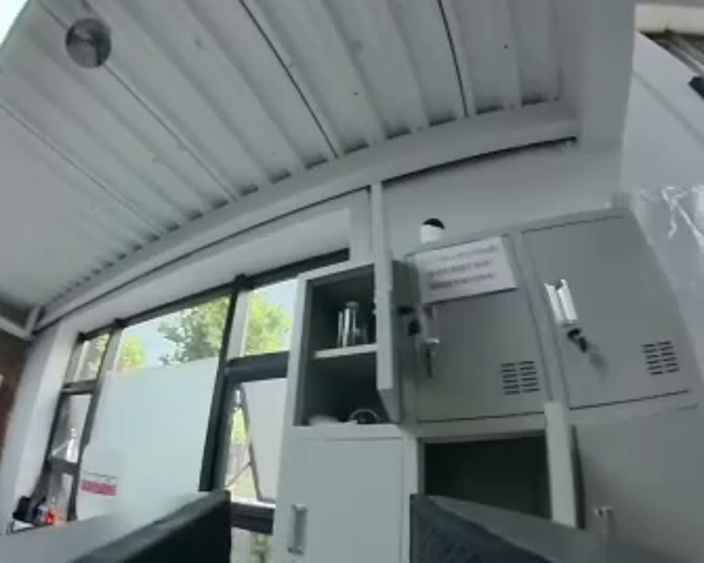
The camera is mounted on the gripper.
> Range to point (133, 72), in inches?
Its depth is about 48.3 in.
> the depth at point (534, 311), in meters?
Roughly 0.610 m.
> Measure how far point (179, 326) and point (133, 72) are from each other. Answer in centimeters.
Approximately 178.1 cm.
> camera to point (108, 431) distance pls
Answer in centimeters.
The camera is 195.1 cm from point (108, 431).
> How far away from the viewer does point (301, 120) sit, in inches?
About 62.4 in from the camera.
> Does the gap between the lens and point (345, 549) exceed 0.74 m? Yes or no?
No.
